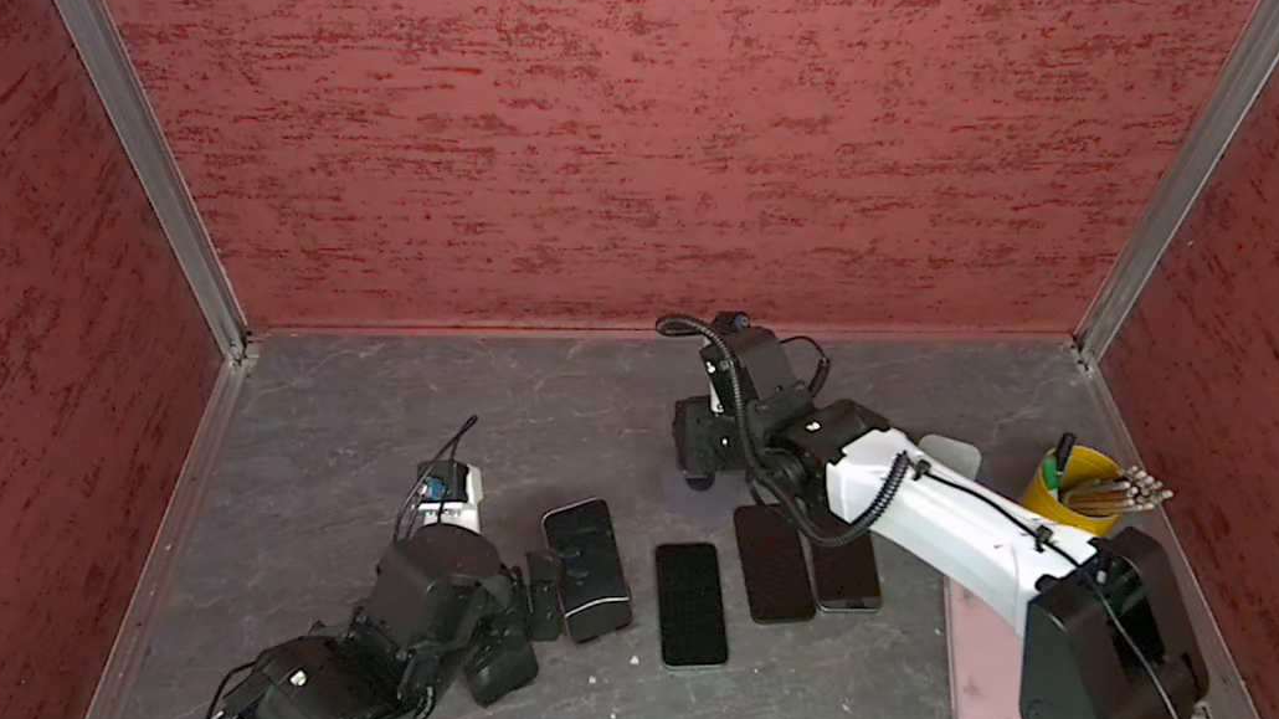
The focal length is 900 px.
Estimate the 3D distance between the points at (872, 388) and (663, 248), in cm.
33.1
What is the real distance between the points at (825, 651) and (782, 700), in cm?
7.3
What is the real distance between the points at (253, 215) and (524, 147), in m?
0.36
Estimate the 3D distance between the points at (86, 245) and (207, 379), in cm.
31.2
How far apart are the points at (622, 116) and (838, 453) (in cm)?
52.9
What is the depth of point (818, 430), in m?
0.68
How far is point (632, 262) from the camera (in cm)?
117.1
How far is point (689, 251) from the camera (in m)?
1.15
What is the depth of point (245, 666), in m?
0.53
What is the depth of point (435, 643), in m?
0.55
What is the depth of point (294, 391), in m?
1.17
